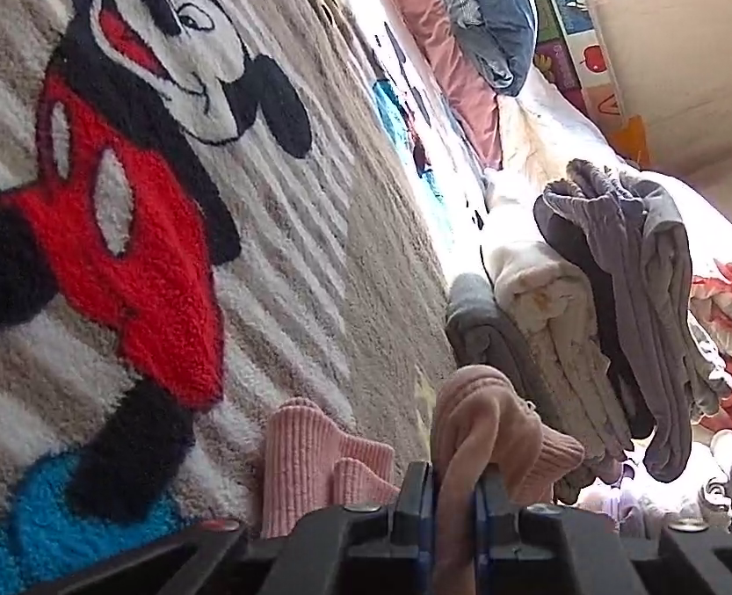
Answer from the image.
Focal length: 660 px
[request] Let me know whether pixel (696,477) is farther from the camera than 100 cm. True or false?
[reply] False
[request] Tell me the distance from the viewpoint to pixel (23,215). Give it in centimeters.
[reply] 12.8 cm
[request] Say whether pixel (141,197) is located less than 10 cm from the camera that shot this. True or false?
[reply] False
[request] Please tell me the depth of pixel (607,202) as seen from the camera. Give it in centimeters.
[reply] 43.3 cm
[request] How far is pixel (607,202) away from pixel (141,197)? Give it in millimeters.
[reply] 349 mm
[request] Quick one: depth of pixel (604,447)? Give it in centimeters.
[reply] 54.6 cm
